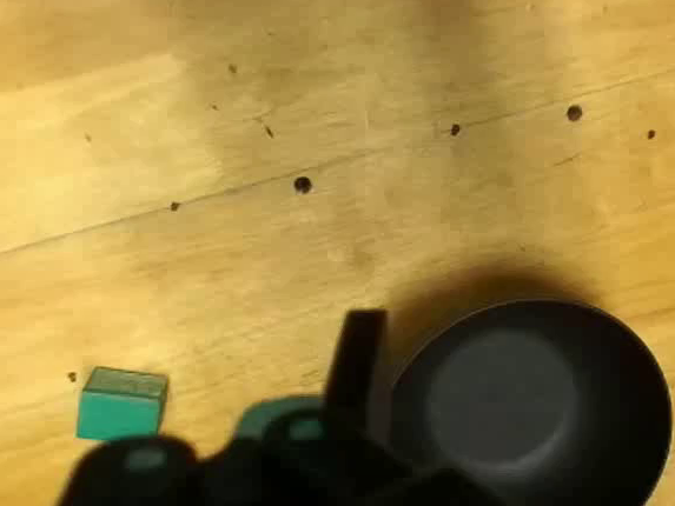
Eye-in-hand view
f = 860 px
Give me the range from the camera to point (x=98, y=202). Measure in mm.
491 millimeters
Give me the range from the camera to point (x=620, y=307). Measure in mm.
500 millimeters
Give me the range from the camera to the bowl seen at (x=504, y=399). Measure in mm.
515 millimeters
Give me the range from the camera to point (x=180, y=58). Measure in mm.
471 millimeters
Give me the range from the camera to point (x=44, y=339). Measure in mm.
499 millimeters
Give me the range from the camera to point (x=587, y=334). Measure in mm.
480 millimeters
